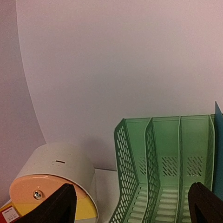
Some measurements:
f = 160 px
how far in front of the tool tip is the rack at column 165, row 153, along the approach
Round it. The rack at column 165, row 153 is 12 in ahead.
does the gripper need to shift right to line up with the rack at column 165, row 153 yes
